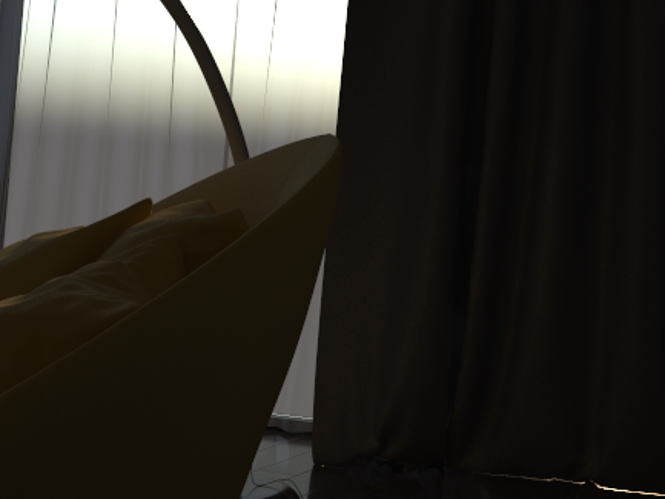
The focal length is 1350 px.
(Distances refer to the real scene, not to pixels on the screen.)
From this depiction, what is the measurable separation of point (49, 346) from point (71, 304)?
7cm

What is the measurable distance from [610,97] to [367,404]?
121 centimetres

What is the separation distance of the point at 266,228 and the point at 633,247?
1975 millimetres

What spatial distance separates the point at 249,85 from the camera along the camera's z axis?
15.8 feet

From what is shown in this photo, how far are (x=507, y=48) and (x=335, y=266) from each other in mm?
869

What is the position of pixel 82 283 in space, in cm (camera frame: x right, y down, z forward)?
(-41, 5, 235)

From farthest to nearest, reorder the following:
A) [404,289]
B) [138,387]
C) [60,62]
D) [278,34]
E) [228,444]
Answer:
1. [60,62]
2. [278,34]
3. [404,289]
4. [228,444]
5. [138,387]

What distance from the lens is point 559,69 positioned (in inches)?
158

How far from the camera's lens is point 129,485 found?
85.6 inches

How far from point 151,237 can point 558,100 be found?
177cm

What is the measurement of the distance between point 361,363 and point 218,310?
2.13m

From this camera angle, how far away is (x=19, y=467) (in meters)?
2.05

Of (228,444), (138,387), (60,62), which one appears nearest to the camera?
(138,387)

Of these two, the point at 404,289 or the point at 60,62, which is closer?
the point at 404,289

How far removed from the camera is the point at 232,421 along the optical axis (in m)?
2.32

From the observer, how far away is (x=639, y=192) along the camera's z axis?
154 inches

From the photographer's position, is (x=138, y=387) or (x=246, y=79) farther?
(x=246, y=79)

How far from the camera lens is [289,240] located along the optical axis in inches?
90.7

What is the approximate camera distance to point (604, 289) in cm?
411

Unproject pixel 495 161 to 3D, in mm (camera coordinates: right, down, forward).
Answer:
(494, -265, 4095)

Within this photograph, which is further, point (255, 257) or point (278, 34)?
point (278, 34)

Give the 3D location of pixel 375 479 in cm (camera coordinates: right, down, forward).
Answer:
(13, 69, 417)

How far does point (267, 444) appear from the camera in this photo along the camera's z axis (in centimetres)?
460
